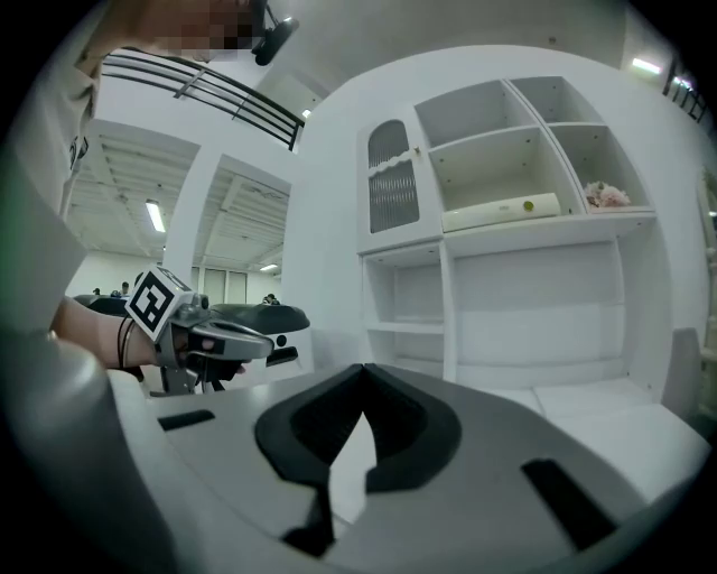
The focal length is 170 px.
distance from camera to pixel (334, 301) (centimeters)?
Roughly 101.4cm.
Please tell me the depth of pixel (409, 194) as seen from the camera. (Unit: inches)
Maybe 19.1in.
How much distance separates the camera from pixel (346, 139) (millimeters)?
1093mm, roughly.
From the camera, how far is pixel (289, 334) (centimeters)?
74.9cm.
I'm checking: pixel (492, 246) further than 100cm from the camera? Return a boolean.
False
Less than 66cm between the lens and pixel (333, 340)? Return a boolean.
False
